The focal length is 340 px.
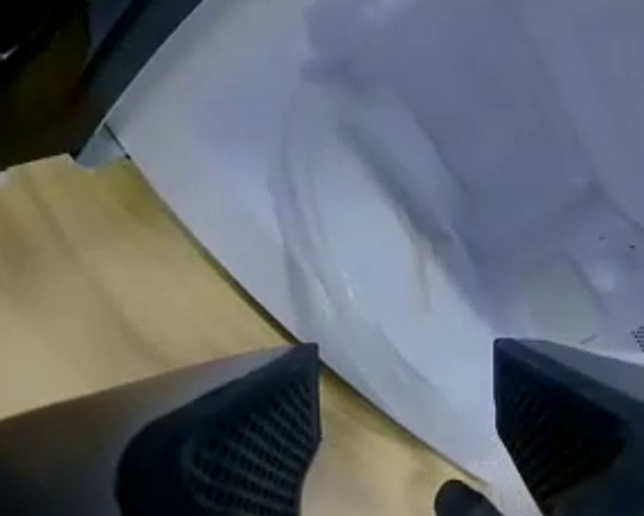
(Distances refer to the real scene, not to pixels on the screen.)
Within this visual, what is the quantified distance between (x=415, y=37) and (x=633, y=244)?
10.24 inches

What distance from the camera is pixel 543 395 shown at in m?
0.067

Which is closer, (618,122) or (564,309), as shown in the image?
(618,122)

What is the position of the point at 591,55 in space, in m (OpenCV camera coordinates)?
(0.185, -0.138, 0.161)

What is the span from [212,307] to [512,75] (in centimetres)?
28.2

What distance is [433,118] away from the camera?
281 mm

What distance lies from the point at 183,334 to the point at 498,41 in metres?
0.295

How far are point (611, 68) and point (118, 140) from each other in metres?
0.285

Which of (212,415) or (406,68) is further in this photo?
(406,68)

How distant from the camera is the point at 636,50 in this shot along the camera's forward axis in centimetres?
12.3

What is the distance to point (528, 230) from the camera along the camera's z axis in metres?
0.293

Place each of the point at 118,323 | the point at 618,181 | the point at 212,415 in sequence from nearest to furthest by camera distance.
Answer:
the point at 212,415 < the point at 118,323 < the point at 618,181

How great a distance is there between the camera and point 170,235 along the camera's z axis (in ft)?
0.458

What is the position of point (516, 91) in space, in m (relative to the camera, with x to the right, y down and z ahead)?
(0.166, -0.143, 0.238)

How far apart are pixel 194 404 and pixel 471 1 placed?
0.982 feet

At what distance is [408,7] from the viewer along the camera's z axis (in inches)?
8.39

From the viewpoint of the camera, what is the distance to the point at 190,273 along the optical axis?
0.142 metres

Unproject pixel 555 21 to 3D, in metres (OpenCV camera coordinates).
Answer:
(0.163, -0.168, 0.167)

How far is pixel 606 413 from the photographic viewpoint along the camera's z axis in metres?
0.046

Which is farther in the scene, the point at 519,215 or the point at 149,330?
the point at 519,215

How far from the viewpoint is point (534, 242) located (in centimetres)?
28.5

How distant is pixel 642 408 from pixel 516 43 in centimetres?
28.6

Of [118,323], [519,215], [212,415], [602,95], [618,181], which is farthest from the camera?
[519,215]
